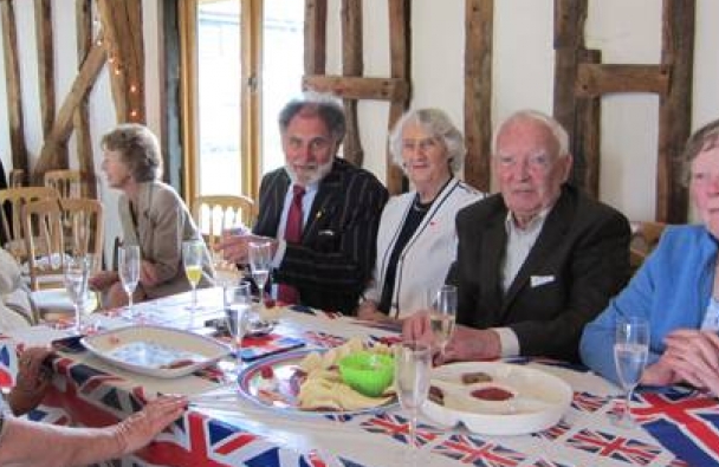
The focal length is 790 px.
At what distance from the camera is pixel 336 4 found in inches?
175

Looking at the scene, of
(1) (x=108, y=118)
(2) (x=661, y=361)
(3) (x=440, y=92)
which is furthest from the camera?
(1) (x=108, y=118)

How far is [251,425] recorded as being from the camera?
150 cm

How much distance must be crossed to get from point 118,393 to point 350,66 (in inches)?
118

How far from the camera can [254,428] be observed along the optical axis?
4.86 ft

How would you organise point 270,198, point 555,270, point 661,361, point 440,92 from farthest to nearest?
1. point 440,92
2. point 270,198
3. point 555,270
4. point 661,361

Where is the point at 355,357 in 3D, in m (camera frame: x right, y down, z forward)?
(-0.01, 0.26, 1.69)

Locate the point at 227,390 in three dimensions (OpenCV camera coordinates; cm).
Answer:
(-28, 33, 168)

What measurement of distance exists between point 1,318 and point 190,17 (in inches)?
129

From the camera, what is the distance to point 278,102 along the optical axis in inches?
202

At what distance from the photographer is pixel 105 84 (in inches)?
245

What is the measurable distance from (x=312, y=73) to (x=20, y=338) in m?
2.82

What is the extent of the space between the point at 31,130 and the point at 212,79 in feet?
8.10

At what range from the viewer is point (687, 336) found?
62.8 inches

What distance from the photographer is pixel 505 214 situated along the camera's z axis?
7.74 feet

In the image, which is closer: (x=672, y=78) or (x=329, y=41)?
(x=672, y=78)

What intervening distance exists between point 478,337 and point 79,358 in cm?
97

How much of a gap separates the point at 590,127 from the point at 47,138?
196 inches

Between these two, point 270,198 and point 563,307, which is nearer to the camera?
point 563,307

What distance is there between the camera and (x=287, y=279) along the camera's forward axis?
2.79 metres

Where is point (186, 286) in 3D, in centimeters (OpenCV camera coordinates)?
(-74, 23, 336)

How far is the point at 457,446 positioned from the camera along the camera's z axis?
1.40 metres

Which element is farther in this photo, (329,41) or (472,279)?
(329,41)
